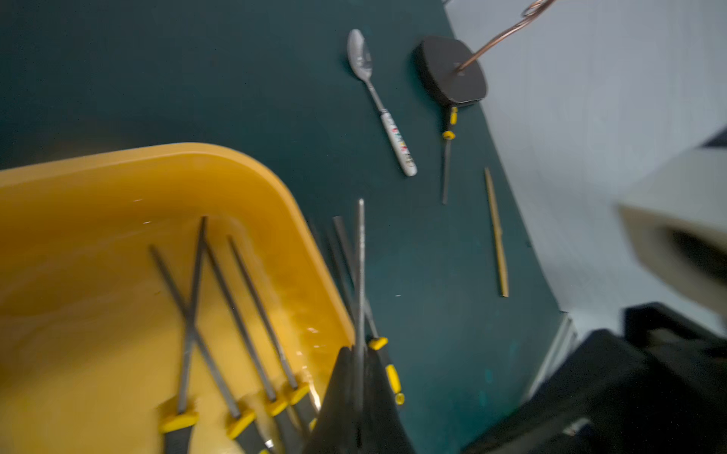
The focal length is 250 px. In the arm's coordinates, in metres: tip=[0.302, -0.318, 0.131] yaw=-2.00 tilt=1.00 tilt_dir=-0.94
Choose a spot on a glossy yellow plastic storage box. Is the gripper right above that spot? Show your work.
Glossy yellow plastic storage box: pixel (92, 325)
Where the gripper would land: (263, 345)
Offset right in the picture ~ -0.093 m
Offset up in the picture ~ 0.013 m
Picture right, in the arm's axes = (cos(yaw), sin(yaw)) = (cos(-2.00), sin(-2.00)) = (-0.416, -0.909)
Picture up, in the arm's axes = (-sin(yaw), cos(yaw)) = (0.909, -0.416)
Move = offset right * picture right + offset up * picture up = -0.093 * (-0.416, -0.909) + 0.013 * (0.909, -0.416) = (0.051, 0.079) m
Goal = tip + move = (0.302, -0.318) + (0.051, 0.079) = (0.353, -0.239) m
Length of the move = sqrt(0.051**2 + 0.079**2) = 0.094 m
Lined up (within 0.02 m)? 0.094 >= 0.02, so no
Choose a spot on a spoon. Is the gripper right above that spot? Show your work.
Spoon: pixel (359, 57)
Where the gripper would land: (263, 345)
Offset right in the picture ~ 0.071 m
Offset up in the picture ~ 0.303 m
Picture right, in the arm's axes = (cos(yaw), sin(yaw)) = (cos(-2.00), sin(-2.00)) = (-0.416, -0.909)
Picture up, in the arm's axes = (-sin(yaw), cos(yaw)) = (0.909, -0.416)
Move = offset right * picture right + offset up * picture up = 0.071 * (-0.416, -0.909) + 0.303 * (0.909, -0.416) = (0.246, -0.191) m
Goal = tip + move = (0.302, -0.318) + (0.246, -0.191) = (0.548, -0.509) m
Length of the move = sqrt(0.246**2 + (-0.191)**2) = 0.311 m
Lined up (within 0.02 m)? 0.311 >= 0.02, so no
